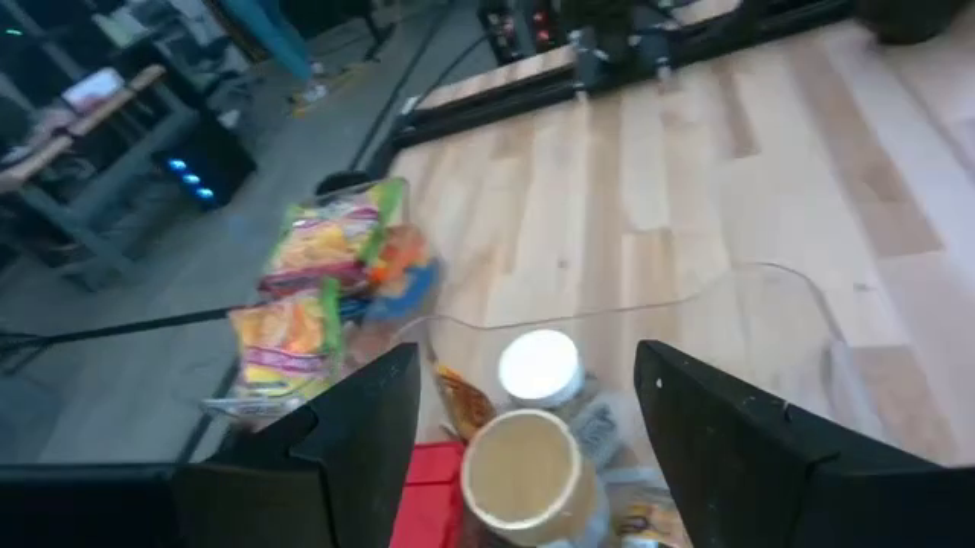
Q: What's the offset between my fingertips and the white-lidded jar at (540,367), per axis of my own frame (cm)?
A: Right by 1.7 centimetres, down by 8.4 centimetres, forward by 14.3 centimetres
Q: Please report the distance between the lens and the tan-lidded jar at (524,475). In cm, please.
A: Roughly 23.1 centimetres
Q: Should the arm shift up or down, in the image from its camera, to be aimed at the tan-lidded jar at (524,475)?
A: Down
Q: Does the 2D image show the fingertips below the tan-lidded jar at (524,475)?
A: No
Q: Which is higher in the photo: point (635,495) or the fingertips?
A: The fingertips
